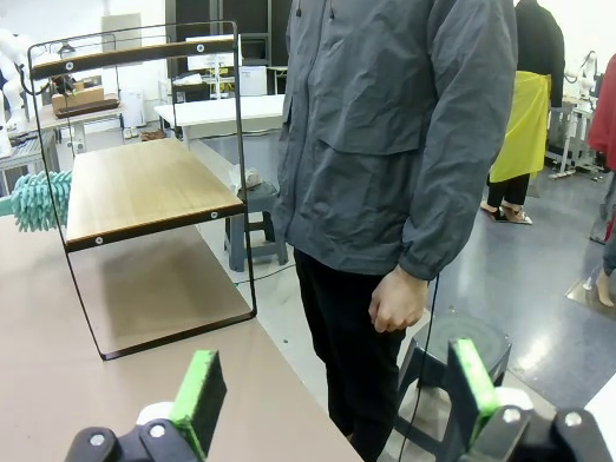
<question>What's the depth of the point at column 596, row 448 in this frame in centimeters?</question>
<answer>7.1 cm</answer>
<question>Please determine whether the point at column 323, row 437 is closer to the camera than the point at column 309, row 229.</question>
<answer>yes</answer>
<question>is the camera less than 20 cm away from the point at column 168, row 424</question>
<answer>yes</answer>
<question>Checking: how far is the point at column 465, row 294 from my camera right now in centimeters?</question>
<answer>208.6 cm</answer>
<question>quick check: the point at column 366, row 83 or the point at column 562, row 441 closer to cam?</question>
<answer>the point at column 562, row 441</answer>
